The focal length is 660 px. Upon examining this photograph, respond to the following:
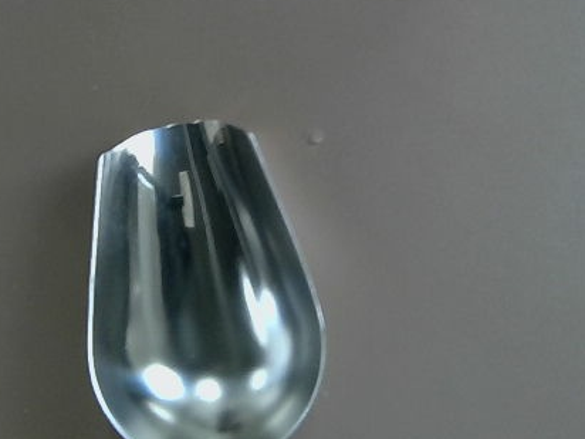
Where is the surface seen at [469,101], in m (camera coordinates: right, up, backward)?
(0.078, 0.052, -0.297)

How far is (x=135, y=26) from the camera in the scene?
293 mm

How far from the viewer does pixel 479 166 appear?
29.9 cm

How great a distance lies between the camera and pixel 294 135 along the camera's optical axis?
0.974 ft

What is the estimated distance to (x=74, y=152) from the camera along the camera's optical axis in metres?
0.296

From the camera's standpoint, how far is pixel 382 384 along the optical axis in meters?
0.304

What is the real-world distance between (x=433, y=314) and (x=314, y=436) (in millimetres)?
77

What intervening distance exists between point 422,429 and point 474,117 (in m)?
0.141

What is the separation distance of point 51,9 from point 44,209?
93 millimetres

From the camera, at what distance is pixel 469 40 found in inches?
11.64

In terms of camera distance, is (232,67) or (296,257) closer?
(296,257)

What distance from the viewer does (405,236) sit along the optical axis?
0.985 feet

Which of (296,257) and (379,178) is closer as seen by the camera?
(296,257)

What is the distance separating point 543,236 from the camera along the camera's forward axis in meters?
0.301

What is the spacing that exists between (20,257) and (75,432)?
0.086 meters

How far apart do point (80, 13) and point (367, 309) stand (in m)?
0.188

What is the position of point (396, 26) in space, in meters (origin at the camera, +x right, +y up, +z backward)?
(0.046, 0.086, -0.295)

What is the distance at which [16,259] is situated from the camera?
29.8 centimetres

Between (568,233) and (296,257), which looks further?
(568,233)

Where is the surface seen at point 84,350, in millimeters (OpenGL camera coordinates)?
(-97, -61, -301)

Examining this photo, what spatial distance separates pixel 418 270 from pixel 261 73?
4.45 inches
